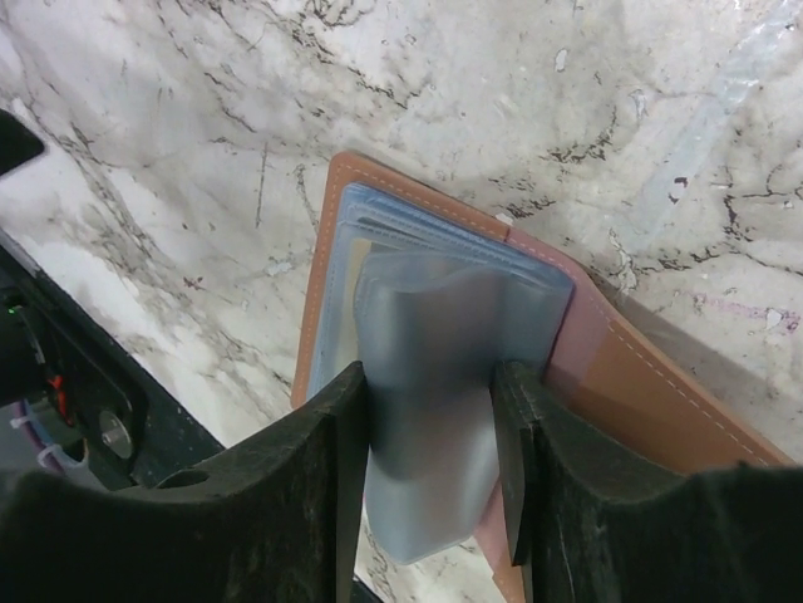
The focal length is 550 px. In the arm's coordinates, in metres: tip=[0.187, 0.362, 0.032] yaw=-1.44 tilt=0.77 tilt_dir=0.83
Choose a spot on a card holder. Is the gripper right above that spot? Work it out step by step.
Card holder: at (653, 378)
Where the gripper would land: (435, 372)
Offset right in the picture ≈ 0.057 m
Offset up in the picture ≈ 0.013 m
Picture right, in the arm's axes = (cos(yaw), sin(yaw)) = (cos(-1.44), sin(-1.44)) = (0.130, -0.991)
Picture up, in the arm's axes = (-sin(yaw), cos(yaw)) = (0.991, 0.130)
Move = offset right × picture right + offset up × picture up = 0.057 × (0.130, -0.991) + 0.013 × (0.991, 0.130) = (0.020, -0.055) m
Goal = tip + move = (0.187, 0.362) + (0.020, -0.055) = (0.207, 0.307) m
Length of the move = √(0.020² + (-0.055)²) = 0.059 m
Lined up (within 0.02 m)? 0.059 ≥ 0.02, so no
